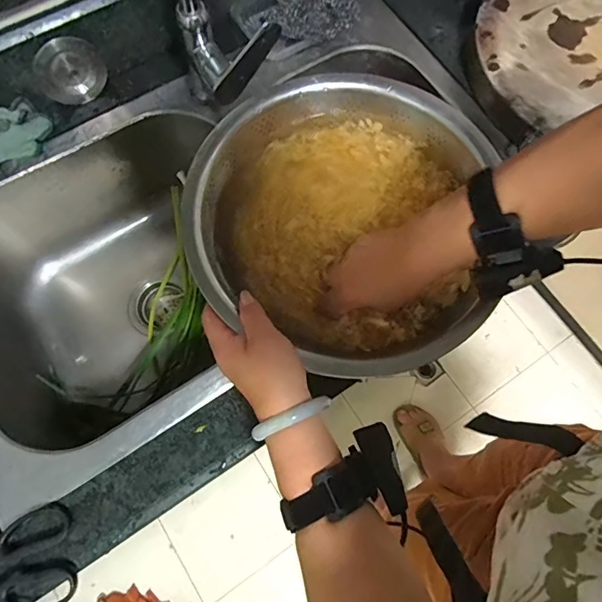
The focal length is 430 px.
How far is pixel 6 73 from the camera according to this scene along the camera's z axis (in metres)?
0.520

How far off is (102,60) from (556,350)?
1403mm

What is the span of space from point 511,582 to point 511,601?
0.049 feet

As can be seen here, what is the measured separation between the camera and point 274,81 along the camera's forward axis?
2.007 feet

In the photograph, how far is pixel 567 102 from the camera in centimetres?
57.0

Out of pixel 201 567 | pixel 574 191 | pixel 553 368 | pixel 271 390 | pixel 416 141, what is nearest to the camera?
pixel 574 191

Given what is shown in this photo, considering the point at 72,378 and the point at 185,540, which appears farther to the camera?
the point at 185,540

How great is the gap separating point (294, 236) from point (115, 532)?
353 millimetres

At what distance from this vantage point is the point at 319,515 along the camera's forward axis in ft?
1.065

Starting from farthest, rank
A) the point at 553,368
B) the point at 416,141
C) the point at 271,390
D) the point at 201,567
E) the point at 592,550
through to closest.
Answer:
the point at 553,368 → the point at 201,567 → the point at 416,141 → the point at 271,390 → the point at 592,550

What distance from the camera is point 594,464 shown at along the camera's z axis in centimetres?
27.0

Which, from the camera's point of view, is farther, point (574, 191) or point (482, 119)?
point (482, 119)

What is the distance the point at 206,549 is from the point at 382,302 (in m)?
1.021

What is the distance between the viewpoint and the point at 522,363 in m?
1.344

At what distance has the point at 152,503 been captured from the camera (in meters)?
0.447

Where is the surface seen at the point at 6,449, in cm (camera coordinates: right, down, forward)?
(-31.4, 15.9, 46.3)

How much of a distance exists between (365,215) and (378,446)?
0.797ft

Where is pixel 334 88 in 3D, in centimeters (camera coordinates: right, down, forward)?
(3.7, -23.7, 48.4)

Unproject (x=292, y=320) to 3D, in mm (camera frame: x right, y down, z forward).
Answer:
(-8, 19, 442)

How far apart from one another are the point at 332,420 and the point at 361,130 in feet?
2.891

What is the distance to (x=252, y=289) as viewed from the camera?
45.1 cm

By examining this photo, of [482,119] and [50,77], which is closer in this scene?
[50,77]

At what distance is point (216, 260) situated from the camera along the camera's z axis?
17.18 inches
